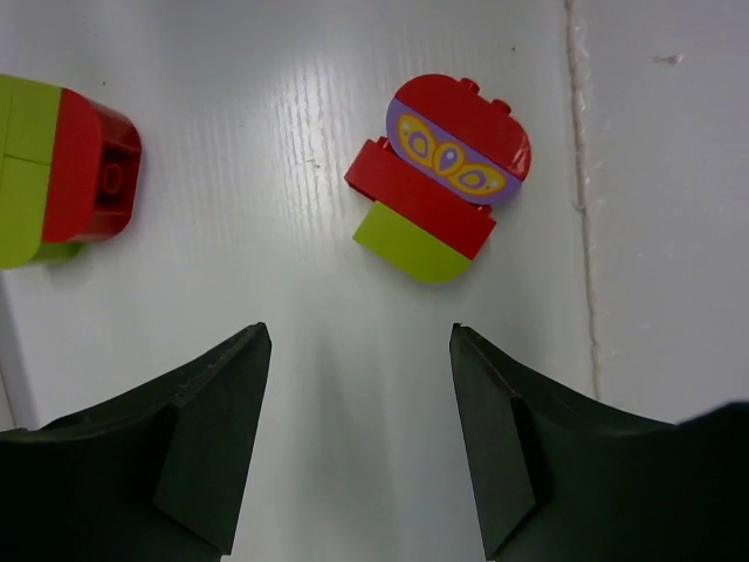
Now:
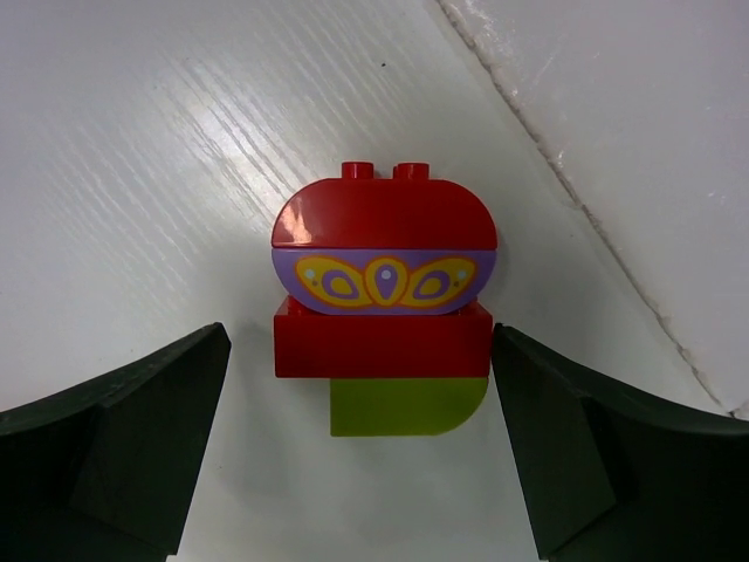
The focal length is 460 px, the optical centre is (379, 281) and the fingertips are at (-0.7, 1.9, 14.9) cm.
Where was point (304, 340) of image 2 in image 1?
[376, 164]
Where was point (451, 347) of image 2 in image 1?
[461, 225]
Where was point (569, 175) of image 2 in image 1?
[587, 180]
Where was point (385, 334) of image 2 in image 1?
[427, 192]
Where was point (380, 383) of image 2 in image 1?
[405, 223]
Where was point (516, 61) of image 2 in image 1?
[592, 94]
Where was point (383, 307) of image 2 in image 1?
[436, 174]
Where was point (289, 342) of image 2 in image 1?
[366, 160]
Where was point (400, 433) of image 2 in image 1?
[396, 265]
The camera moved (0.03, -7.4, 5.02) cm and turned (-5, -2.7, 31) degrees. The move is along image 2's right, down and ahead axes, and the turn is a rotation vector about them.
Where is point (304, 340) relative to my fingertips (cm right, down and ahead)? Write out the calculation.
Match in image 1: (376, 164)
Lens distortion: small
Corrected for the turn = (376, 164) rotated by (5, 2.7, -31) degrees = (325, 136)
Shift in y = 136 - 340 = -204 px
Pixels from centre = 136 - 281 = -145 px
Depth = (focal length * move down - pixels from centre * move ahead) / shift = (460 * (-7.4) - (-145) * 5.02) / (-204) = (-3404 - (-727.9)) / (-204) = -2676.1 / (-204) = 13.1 cm
Right of the camera = (x - centre x) * depth / focal length = (304 - 379) * 13.1 / 460 = -2.1 cm
Down from the camera = (y - centre y) * depth / focal length = (340 - 281) * 13.1 / 460 = 1.7 cm
From the fingertips = (right, down, depth) - fingertips = (-2.1, 1.7, 13.1) - (-0.7, 1.9, 14.9) = (-1.4, -0.2, -1.8) cm
Between the fingers? maybe
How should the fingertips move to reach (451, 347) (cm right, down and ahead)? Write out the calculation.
Match in image 1: (461, 225)
Lens distortion: small
Corrected for the turn = (461, 225) rotated by (5, 2.7, -31) degrees = (432, 144)
Shift in y = 144 - 347 = -203 px
Pixels from centre = 144 - 281 = -137 px
Depth = (focal length * move down - pixels from centre * move ahead) / shift = (460 * (-7.4) - (-137) * 5.02) / (-203) = (-3404 - (-687.74)) / (-203) = -2716.26 / (-203) = 13.4 cm
Right of the camera = (x - centre x) * depth / focal length = (451 - 379) * 13.4 / 460 = 2.1 cm
Down from the camera = (y - centre y) * depth / focal length = (347 - 281) * 13.4 / 460 = 1.9 cm
From the fingertips = (right, down, depth) - fingertips = (2.1, 1.9, 13.4) - (-0.7, 1.9, 14.9) = (2.8, 0.0, -1.5) cm
Between the fingers? maybe
